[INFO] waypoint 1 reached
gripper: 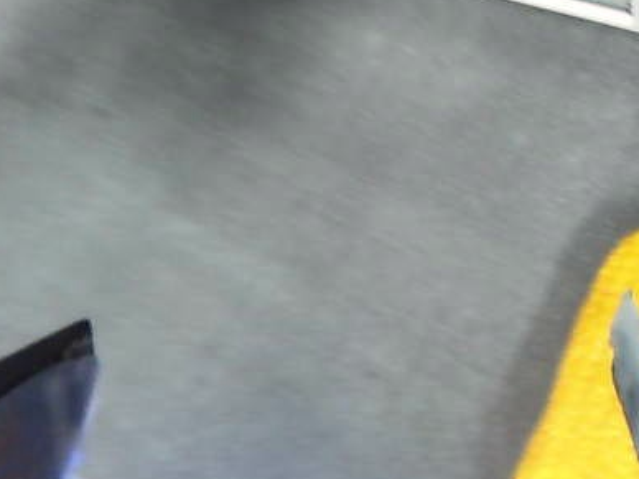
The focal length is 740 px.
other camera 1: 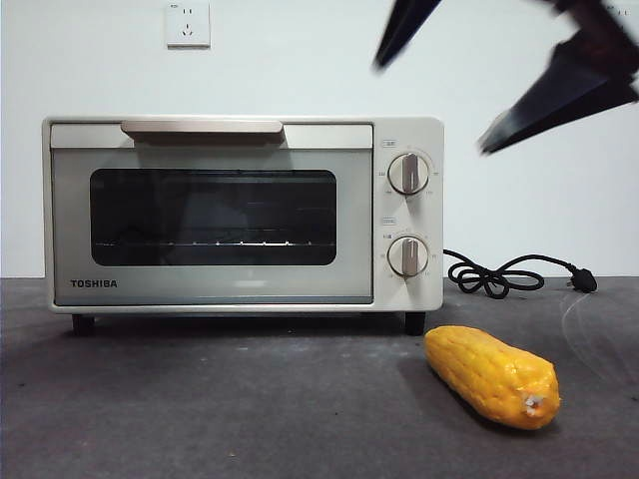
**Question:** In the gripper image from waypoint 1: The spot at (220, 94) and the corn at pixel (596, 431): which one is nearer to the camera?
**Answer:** The corn at pixel (596, 431) is in front.

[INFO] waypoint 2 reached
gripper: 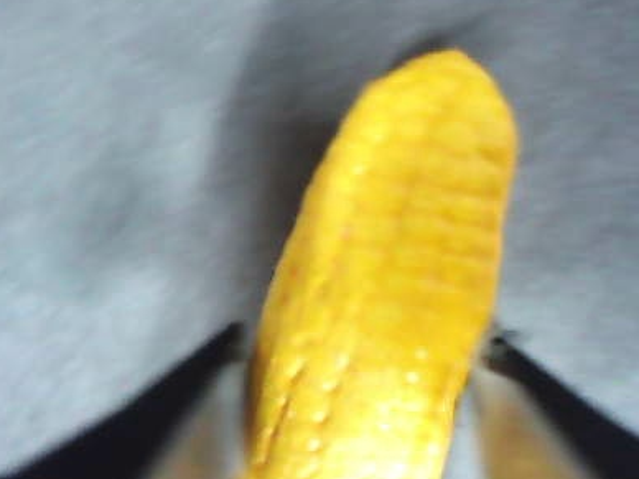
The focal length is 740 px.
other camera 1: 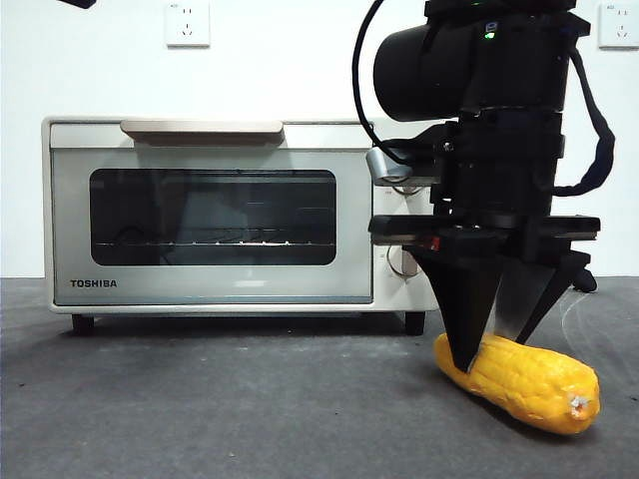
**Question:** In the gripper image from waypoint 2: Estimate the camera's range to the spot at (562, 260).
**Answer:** Looks like 15.3cm.

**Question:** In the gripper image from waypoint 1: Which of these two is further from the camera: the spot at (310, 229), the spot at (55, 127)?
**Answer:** The spot at (55, 127) is more distant.

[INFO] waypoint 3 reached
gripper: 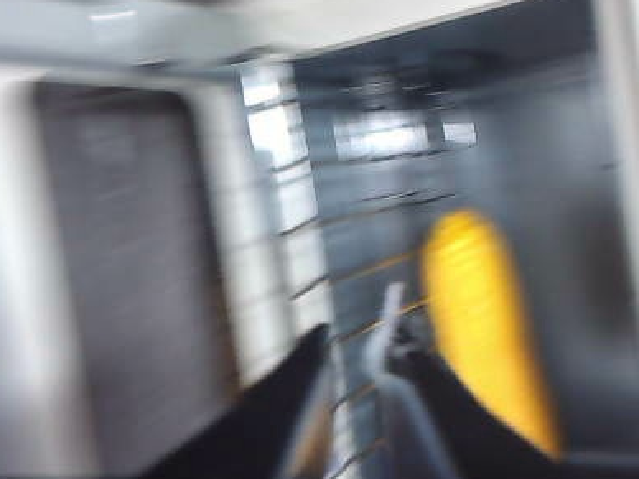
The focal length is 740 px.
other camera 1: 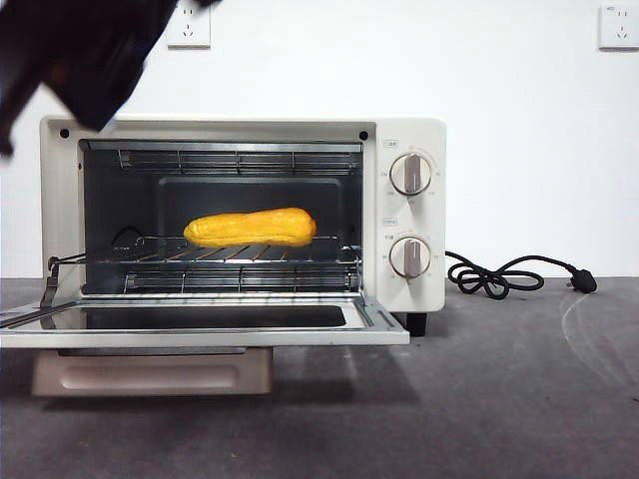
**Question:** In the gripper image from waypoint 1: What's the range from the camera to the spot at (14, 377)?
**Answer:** The spot at (14, 377) sits about 10.6cm away.

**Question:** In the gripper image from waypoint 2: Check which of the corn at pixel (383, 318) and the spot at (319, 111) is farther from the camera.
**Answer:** The spot at (319, 111), by depth.

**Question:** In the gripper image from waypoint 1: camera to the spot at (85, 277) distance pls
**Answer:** Roughly 38.5cm.

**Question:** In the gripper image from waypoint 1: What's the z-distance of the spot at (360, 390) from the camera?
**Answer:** That's 31.1cm.

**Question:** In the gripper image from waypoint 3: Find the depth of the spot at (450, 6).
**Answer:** Somewhere near 26.6cm.

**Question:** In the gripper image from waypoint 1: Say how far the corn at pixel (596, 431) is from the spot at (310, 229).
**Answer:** About 15.1cm apart.

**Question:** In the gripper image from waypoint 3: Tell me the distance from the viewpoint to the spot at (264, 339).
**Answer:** That's 35.3cm.

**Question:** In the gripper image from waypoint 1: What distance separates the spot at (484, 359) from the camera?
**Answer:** Looks like 29.3cm.

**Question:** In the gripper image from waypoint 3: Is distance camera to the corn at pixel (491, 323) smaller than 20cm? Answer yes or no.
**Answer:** no

